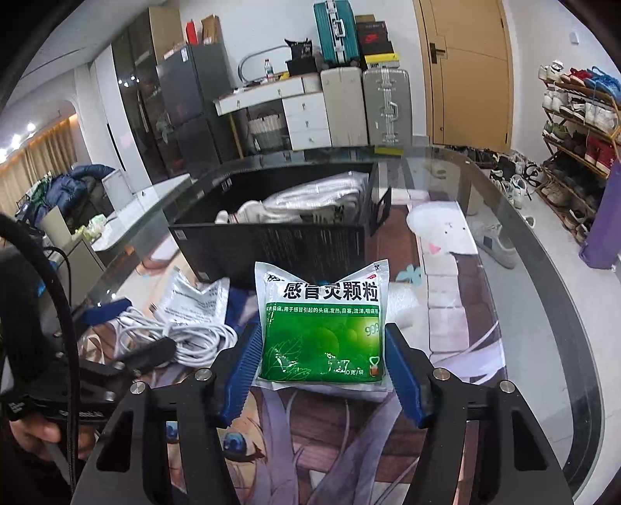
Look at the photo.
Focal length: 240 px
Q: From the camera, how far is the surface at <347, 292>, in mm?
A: 118
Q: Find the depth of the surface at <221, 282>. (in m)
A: 0.202
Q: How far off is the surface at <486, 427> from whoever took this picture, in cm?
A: 5.1
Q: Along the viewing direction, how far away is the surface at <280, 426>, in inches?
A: 4.9
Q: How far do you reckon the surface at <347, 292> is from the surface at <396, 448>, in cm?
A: 9.8
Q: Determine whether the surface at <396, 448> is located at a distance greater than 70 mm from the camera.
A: yes
